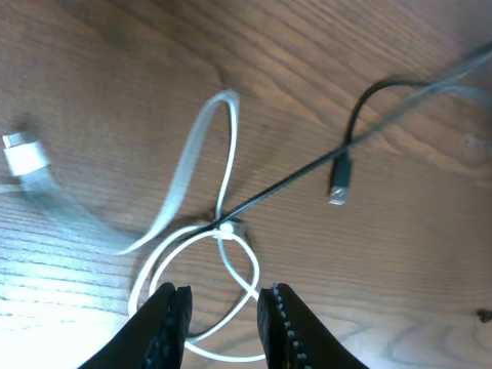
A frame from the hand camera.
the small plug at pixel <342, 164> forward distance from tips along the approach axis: 21 cm
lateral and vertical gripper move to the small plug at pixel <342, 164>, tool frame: right 11 cm, down 4 cm
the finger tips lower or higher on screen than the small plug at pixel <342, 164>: lower
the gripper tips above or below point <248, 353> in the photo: above
